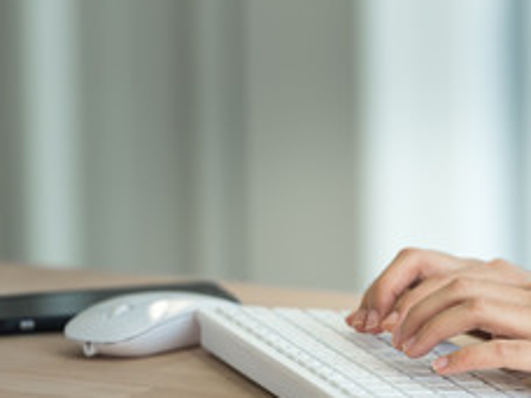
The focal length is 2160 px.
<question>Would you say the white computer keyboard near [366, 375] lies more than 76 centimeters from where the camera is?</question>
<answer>yes</answer>
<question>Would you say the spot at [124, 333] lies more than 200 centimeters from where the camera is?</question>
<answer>no</answer>
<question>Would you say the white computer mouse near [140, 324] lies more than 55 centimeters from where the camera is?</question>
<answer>yes</answer>
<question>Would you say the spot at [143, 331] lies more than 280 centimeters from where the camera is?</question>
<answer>no</answer>
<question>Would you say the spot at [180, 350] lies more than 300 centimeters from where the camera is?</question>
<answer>no</answer>
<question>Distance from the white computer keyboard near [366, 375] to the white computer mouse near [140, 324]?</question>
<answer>8.9 inches</answer>
